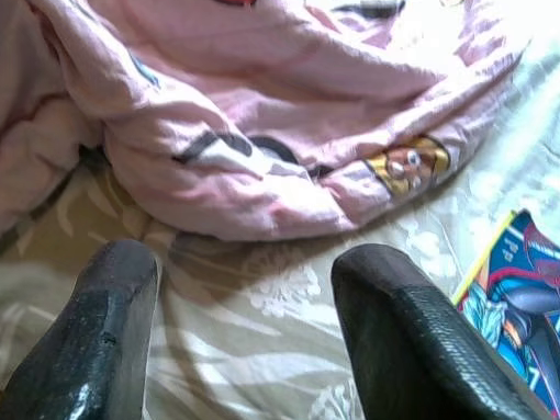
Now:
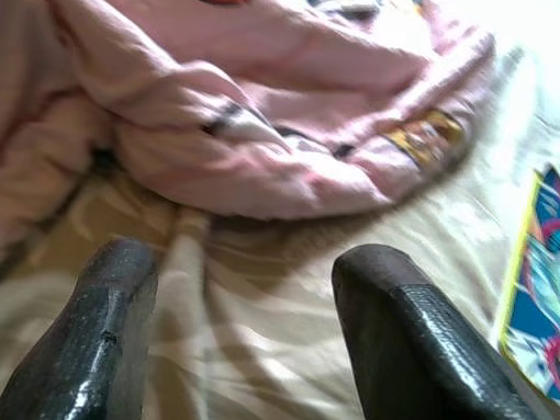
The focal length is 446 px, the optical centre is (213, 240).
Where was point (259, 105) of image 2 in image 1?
[247, 116]
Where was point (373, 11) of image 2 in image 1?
[396, 8]
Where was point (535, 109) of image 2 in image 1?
[544, 133]
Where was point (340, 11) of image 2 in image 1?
[358, 7]
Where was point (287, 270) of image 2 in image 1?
[241, 283]
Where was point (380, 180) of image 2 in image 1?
[349, 207]
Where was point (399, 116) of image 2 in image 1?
[384, 142]
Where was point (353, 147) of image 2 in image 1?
[331, 169]
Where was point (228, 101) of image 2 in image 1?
[204, 130]
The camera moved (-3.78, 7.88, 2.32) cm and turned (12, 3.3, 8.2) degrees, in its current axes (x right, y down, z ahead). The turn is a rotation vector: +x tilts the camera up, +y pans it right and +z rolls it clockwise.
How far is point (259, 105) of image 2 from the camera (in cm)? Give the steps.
In image 1: (247, 116)
Lens distortion: small
Without the rotation = (247, 116) rotated by (-12, -3.3, -8.2) degrees = (210, 211)
Disparity in y = 211 - 105 = 106 px
Pixels from centre = 211 - 240 = -29 px
Depth = (focal length * move down - pixels from centre * move ahead) / disparity = (446 * 7.88 - (-29) * 2.32) / 106 = (3514.48 - (-67.28)) / 106 = 3581.76 / 106 = 33.8 cm
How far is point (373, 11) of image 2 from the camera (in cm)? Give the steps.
In image 1: (396, 8)
Lens distortion: small
Without the rotation = (396, 8) rotated by (-12, -3.3, -8.2) degrees = (328, 100)
Disparity in y = 100 - 11 = 89 px
Pixels from centre = 100 - 240 = -140 px
Depth = (focal length * move down - pixels from centre * move ahead) / disparity = (446 * 7.88 - (-140) * 2.32) / 89 = (3514.48 - (-324.8)) / 89 = 3839.28 / 89 = 43.1 cm
